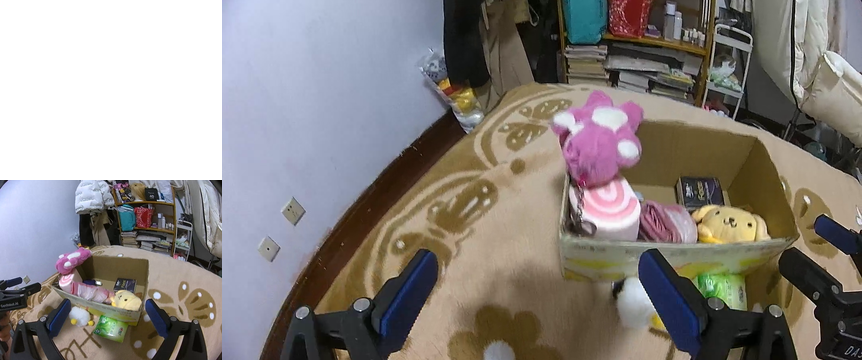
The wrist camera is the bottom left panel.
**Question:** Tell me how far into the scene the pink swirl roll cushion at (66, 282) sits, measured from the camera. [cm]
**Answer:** Around 21.9cm.

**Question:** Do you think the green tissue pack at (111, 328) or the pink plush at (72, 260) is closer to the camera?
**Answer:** The green tissue pack, by the look of it.

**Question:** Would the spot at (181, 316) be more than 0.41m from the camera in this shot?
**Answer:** No.

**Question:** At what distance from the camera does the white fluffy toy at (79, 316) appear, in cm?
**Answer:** Its depth is about 20.5cm.

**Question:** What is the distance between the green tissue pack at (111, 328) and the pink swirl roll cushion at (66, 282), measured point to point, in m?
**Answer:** roughly 0.161m

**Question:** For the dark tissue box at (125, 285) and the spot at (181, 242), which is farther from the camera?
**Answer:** Looks like the spot at (181, 242).

